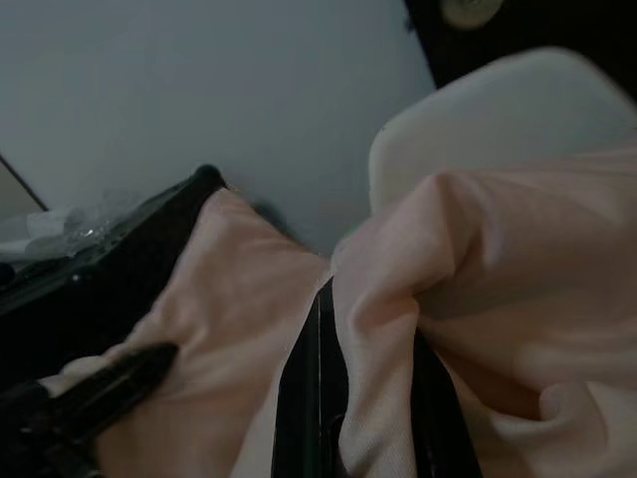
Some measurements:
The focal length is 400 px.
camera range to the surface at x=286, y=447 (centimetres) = 6.1
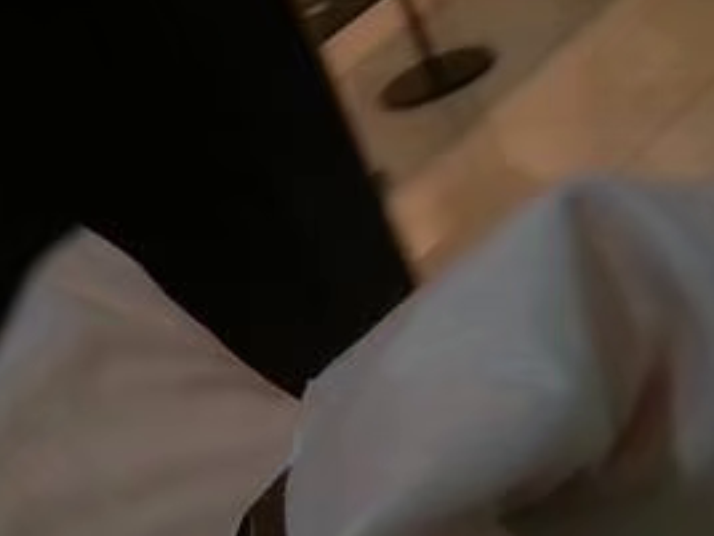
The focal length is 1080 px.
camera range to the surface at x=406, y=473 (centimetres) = 7.4
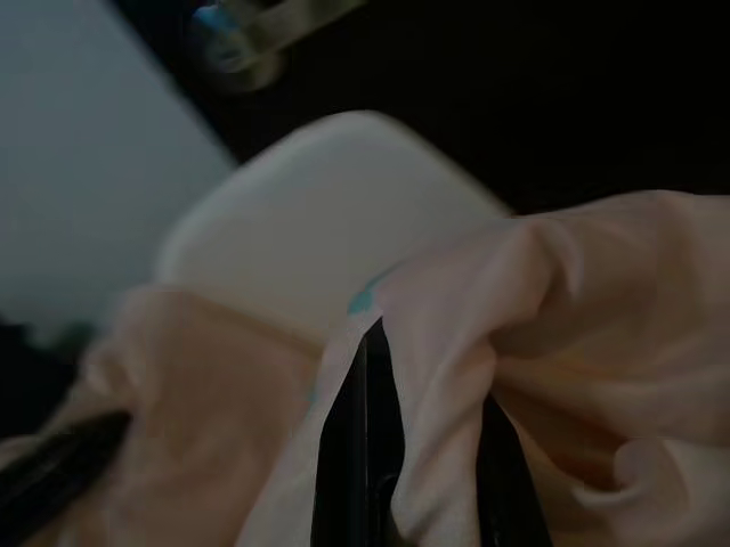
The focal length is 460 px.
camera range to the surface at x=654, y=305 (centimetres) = 10.0
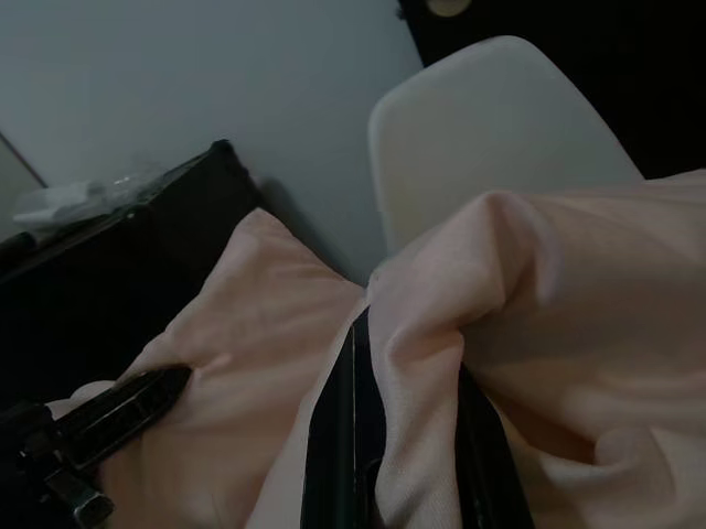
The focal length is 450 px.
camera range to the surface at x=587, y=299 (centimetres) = 8.5
